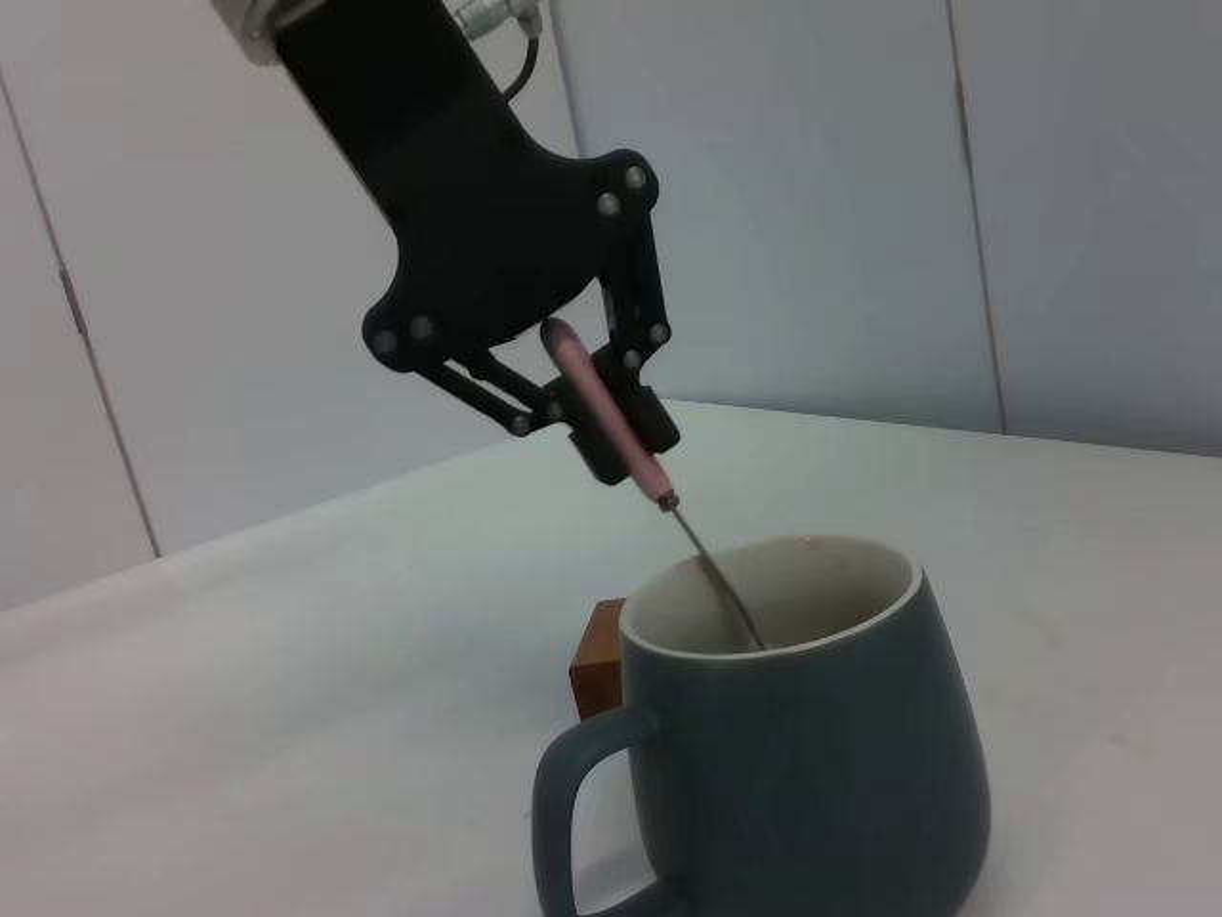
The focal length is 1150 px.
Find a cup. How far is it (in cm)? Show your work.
Location: (808, 772)
Edge pixels: (575, 726), (974, 726)
Span in the image = 974 - 575 = 399 px
Real span ≈ 9.9 cm
Depth = focal length × real span / span in the image = 1150 × 9.9 / 399 = 28.5 cm
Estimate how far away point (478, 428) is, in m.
0.937
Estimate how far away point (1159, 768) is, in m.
0.344
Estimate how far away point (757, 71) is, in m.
0.778
